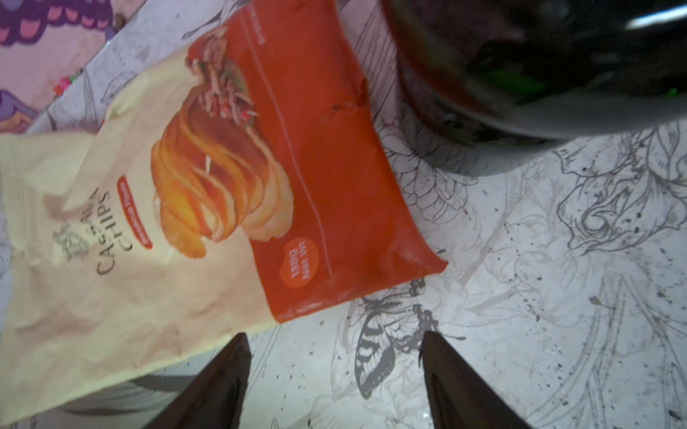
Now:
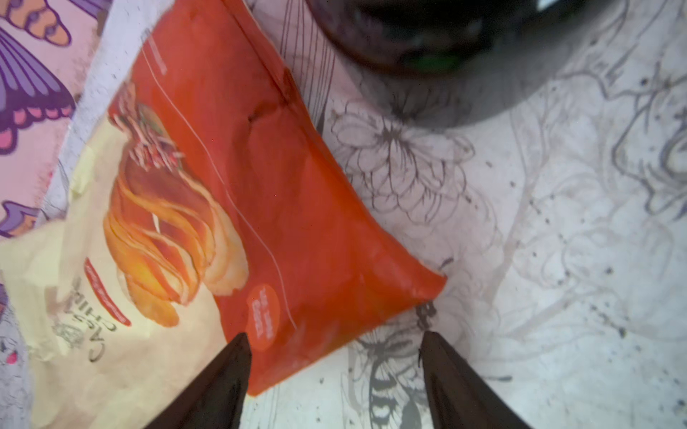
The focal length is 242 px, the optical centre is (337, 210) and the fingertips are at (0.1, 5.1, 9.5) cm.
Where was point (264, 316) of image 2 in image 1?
[301, 262]
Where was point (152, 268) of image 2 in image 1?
[192, 202]
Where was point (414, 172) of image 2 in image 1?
[433, 183]
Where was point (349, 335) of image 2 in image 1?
[369, 289]
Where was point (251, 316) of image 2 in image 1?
[287, 261]
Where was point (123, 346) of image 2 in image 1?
[136, 266]
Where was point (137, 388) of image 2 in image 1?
[149, 305]
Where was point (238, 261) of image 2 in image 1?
[284, 214]
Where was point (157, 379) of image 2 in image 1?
[172, 301]
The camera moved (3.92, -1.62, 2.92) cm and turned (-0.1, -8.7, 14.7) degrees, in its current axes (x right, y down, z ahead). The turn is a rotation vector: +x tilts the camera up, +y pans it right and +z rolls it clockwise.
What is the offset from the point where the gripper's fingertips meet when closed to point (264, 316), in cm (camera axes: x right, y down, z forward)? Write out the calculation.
In image 1: (301, 262)
Lens distortion: small
With the camera's turn undone = (301, 262) rotated by (0.1, 8.7, -14.7) degrees = (352, 264)
Shift in x = 352 − 264 = 88 px
Pixels from centre = 352 − 337 = 15 px
Depth = (focal length × move right − pixels from centre × move ahead) ÷ shift = (242 × 3.92 − 15 × 2.92) ÷ 88 = (948.64 − 43.8) ÷ 88 = 904.84 ÷ 88 = 10.3 cm
Right of the camera ≈ -3.1 cm
Down from the camera ≈ 4.2 cm
From the fingertips = (right, down, depth) − fingertips = (-3.1, 4.2, 10.3) − (0.1, 5.1, 9.5) = (-3.2, -0.9, 0.8) cm
Is that point where the fingertips would close? maybe
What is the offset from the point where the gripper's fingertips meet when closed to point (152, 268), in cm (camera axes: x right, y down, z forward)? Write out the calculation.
In image 1: (192, 202)
Lens distortion: small
With the camera's turn undone = (192, 202) rotated by (0.1, 8.7, -14.7) degrees = (240, 232)
Shift in x = 240 − 152 = 88 px
Pixels from centre = 240 − 337 = -97 px
Depth = (focal length × move right − pixels from centre × move ahead) ÷ shift = (242 × 3.92 − (-97) × 2.92) ÷ 88 = (948.64 − (-283.24)) ÷ 88 = 1231.88 ÷ 88 = 14.0 cm
Right of the camera ≈ -10.7 cm
Down from the camera ≈ 3.1 cm
From the fingertips = (right, down, depth) − fingertips = (-10.7, 3.1, 14.0) − (0.1, 5.1, 9.5) = (-10.8, -2.0, 4.5) cm
Is that point where the fingertips would close? no
